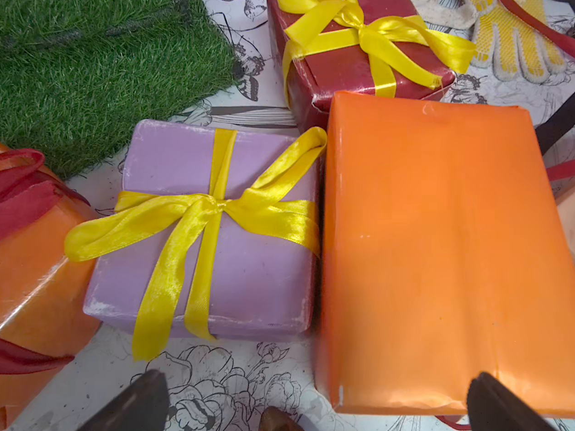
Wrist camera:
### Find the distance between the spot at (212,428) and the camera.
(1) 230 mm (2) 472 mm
1

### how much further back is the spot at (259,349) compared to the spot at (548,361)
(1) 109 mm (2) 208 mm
1

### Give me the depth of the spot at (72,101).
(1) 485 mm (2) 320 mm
2

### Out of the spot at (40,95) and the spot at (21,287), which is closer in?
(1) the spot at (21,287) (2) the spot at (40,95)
1

